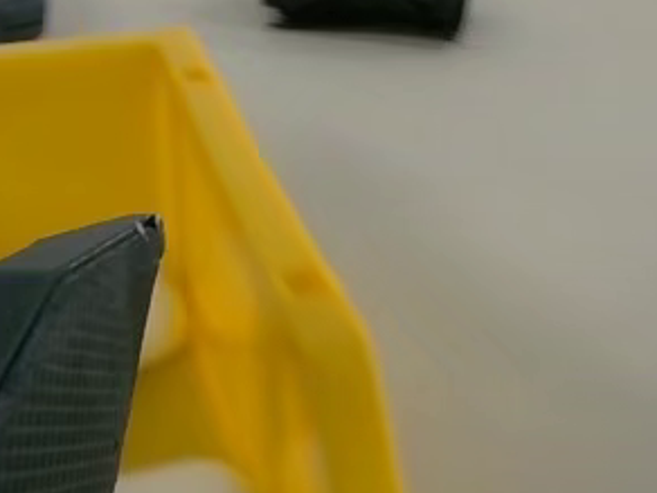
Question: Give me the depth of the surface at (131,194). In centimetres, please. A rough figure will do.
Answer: 28 cm

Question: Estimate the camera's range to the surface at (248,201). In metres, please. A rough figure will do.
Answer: 0.20 m

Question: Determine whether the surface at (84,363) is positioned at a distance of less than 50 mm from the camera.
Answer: no

